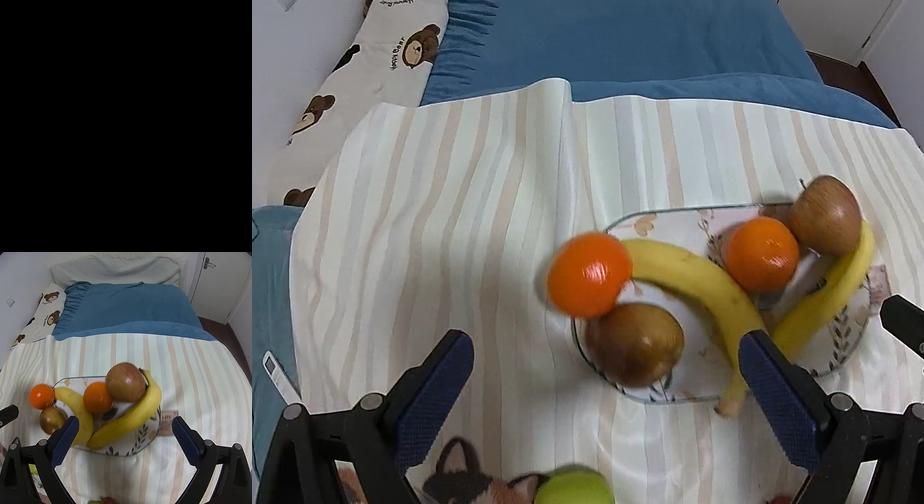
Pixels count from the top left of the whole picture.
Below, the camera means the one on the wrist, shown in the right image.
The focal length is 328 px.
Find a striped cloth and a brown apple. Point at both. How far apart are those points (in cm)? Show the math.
Striped cloth: at (441, 222), depth: about 24.8 cm
Brown apple: at (636, 341), depth: about 20.2 cm
Difference across the image: about 17.4 cm
Depth difference = 24.8 - 20.2 = 4.6 cm
Distance = sqrt(difference across the image^2 + depth difference^2) = sqrt(17.4^2 + 4.6^2) = 18.0 cm
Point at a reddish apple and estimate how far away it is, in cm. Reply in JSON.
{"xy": [826, 222], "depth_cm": 20.0}
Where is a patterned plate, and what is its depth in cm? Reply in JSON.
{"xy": [842, 355], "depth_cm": 21.5}
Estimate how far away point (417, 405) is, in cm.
6.7
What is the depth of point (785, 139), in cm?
29.5
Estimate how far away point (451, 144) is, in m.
0.283
